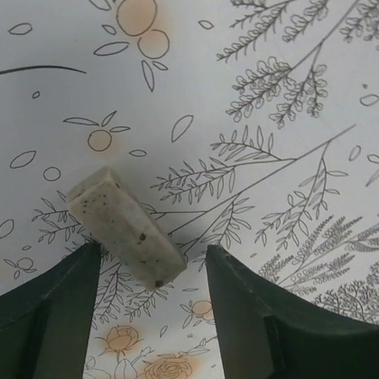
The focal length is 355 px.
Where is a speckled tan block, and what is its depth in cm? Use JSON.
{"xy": [127, 224], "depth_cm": 13.2}
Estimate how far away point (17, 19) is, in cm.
10.5
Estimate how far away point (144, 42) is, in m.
0.11
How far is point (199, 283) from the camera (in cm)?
16.6
